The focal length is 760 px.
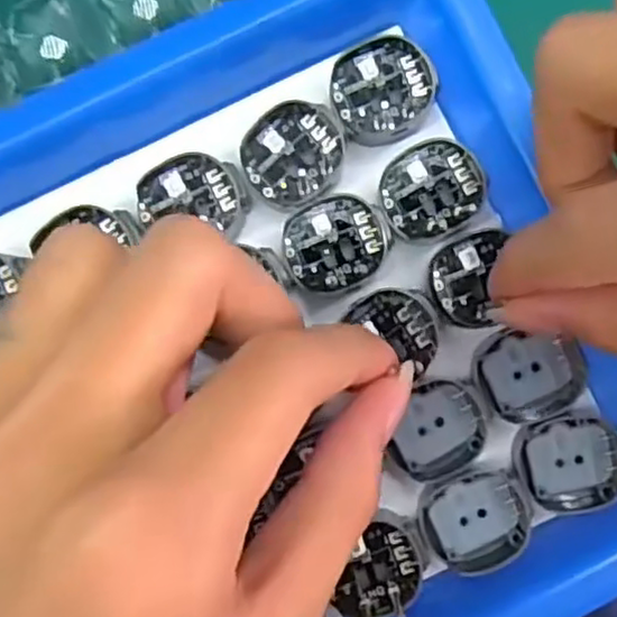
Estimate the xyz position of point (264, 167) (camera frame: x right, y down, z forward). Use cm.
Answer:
(-1.2, -3.8, 20.4)

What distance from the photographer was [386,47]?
0.203m

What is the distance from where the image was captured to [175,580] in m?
0.110

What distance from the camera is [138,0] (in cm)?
24.5

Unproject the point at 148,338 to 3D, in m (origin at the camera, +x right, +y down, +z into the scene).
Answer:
(-0.027, 0.005, 0.129)

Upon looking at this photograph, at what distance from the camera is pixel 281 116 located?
0.673 feet

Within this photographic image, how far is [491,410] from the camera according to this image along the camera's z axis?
7.97 inches

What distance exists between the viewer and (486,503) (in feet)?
0.661

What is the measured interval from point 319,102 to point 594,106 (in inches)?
3.39

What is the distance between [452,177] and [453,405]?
0.062 meters

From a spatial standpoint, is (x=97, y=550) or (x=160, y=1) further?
(x=160, y=1)

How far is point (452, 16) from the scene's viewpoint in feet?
0.631

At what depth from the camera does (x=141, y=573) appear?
0.356 feet

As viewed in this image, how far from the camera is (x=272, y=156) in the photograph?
0.205 metres

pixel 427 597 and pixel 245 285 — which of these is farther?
pixel 427 597

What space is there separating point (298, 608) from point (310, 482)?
2.5cm

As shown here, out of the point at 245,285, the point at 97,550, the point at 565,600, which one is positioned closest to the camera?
the point at 97,550

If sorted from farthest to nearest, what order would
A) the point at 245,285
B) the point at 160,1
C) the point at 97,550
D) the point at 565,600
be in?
the point at 160,1
the point at 565,600
the point at 245,285
the point at 97,550

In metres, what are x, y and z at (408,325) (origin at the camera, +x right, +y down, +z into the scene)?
(0.026, 0.004, 0.194)
